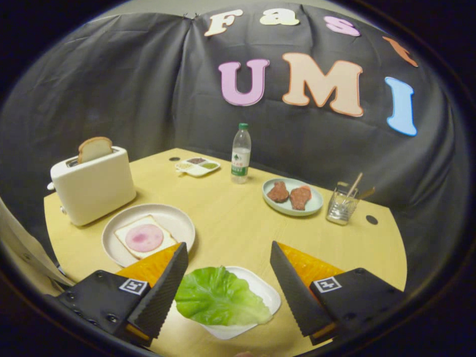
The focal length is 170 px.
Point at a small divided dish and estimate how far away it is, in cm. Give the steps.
Location: (197, 166)
Opposite edges: (175, 167), (219, 167)
Apparent size = 219 - 175 = 44 px
Actual size ~ 18.5 cm
Depth = focal length * actual size / apparent size = 170 * 18.5 / 44 = 71.5 cm
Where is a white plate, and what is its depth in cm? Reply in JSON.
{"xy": [178, 221], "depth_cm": 36.8}
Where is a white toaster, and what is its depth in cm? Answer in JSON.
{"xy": [92, 188], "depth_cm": 28.3}
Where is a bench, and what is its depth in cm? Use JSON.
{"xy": [233, 221], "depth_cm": 41.6}
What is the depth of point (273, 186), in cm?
56.9
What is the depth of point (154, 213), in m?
0.376
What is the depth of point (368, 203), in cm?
50.1
